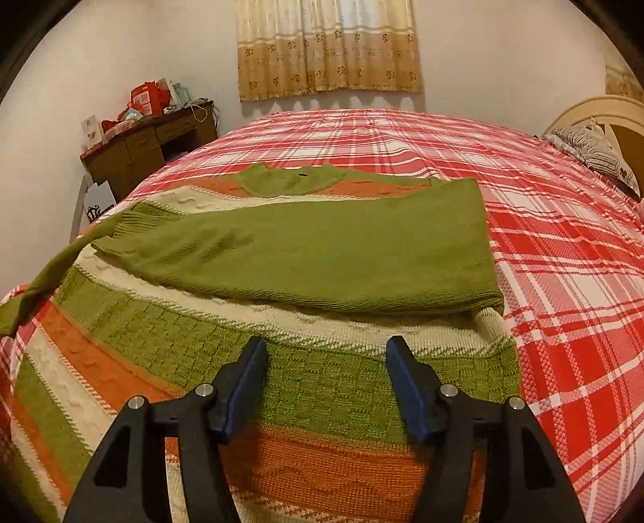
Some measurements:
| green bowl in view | N. |
| plain green sleeve-and-side panel position in the image | (x=322, y=257) |
